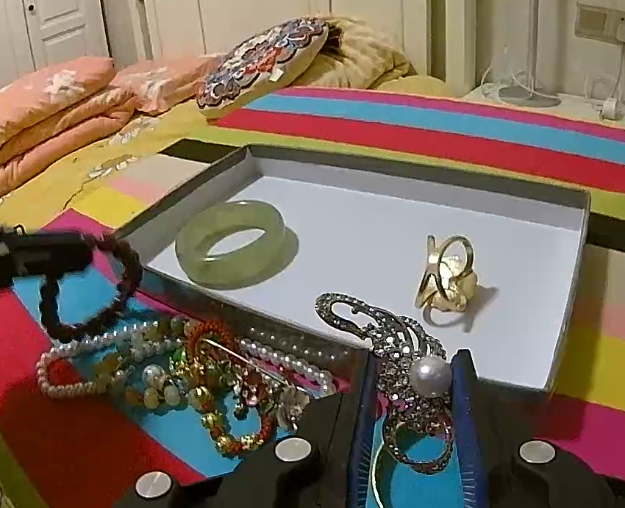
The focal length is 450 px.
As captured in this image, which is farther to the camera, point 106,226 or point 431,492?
point 106,226

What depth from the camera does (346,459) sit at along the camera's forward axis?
0.076m

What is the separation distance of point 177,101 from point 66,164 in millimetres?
441

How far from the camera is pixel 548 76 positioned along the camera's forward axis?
0.995 metres

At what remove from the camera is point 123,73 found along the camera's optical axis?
5.452 feet

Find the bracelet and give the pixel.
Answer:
(129, 267)

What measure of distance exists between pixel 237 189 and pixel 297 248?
0.118 meters

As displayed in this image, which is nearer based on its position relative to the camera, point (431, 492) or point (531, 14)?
point (431, 492)

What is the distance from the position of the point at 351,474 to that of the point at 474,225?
251 mm

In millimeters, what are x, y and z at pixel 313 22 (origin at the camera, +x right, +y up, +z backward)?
(-20, 582, -1046)

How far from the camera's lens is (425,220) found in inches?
12.12

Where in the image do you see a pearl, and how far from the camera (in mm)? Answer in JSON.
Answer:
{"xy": [431, 376], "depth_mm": 109}

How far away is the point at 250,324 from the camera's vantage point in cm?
22.8

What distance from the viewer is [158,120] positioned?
49.99 inches

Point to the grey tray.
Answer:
(574, 276)

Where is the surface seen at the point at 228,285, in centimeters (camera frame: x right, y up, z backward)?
(-5.4, -2.0, -28.5)

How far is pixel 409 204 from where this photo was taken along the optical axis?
1.083 ft

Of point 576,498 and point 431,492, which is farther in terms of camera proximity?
point 431,492

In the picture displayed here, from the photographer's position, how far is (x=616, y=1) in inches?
30.60

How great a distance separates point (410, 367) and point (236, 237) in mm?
233
